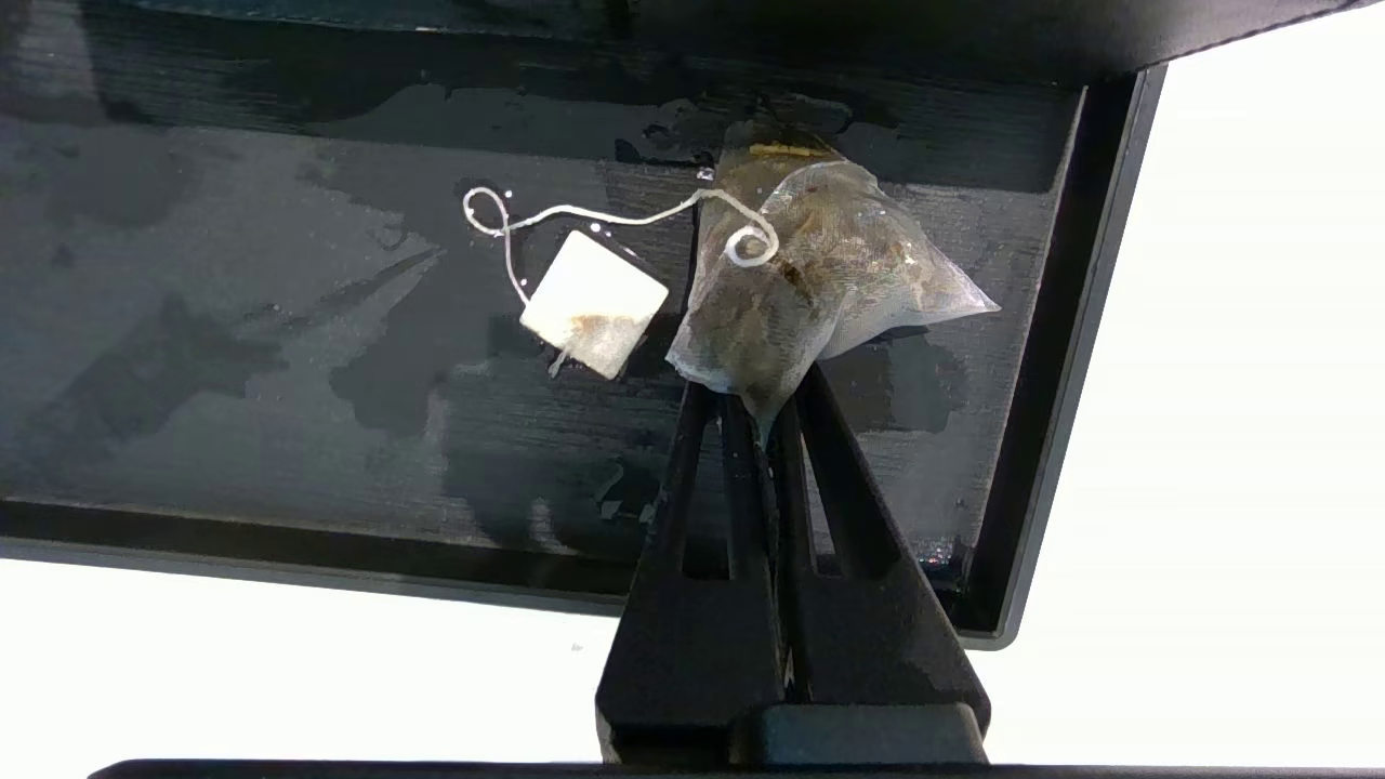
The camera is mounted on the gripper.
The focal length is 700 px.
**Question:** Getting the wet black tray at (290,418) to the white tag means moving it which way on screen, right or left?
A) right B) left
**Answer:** A

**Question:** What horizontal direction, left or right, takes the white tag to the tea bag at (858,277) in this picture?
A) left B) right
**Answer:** B

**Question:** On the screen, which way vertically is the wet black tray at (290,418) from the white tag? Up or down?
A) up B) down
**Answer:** B

